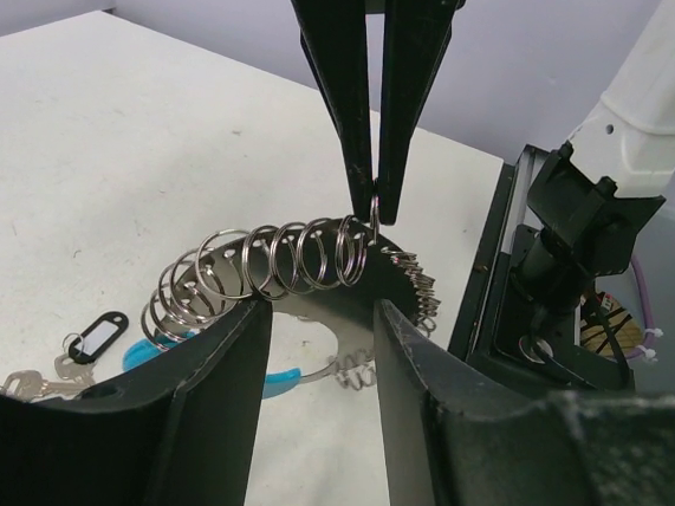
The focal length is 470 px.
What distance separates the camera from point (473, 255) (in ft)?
1.59

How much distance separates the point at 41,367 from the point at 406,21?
324mm

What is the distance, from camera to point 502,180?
2.002ft

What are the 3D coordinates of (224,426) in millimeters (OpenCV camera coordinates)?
(-23, 34, 92)

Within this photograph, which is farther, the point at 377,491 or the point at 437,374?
the point at 377,491

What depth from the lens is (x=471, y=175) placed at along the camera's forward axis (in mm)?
599

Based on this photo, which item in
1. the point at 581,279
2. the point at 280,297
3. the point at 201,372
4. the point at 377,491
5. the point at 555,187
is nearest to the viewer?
the point at 201,372

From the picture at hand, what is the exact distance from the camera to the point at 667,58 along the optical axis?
0.934 ft

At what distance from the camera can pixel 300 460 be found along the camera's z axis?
0.992 ft

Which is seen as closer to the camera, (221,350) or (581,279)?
(221,350)

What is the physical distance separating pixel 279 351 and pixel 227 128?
1.077 feet

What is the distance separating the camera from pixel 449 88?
0.67 m

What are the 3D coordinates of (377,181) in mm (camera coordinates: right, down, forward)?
(13, -23, 153)

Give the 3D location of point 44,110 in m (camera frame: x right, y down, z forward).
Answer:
(-0.338, -0.164, 0.528)

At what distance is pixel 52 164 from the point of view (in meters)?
0.47

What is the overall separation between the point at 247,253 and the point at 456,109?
61.9cm

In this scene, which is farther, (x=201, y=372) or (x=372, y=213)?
(x=372, y=213)

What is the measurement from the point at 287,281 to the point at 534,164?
60.2 cm

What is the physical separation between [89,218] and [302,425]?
27.2cm

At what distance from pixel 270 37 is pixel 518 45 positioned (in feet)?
1.22

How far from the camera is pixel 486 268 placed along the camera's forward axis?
1.567 ft

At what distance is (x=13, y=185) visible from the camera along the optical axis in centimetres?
43.3

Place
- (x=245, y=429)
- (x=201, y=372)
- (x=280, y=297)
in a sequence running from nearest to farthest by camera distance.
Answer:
(x=201, y=372) → (x=245, y=429) → (x=280, y=297)
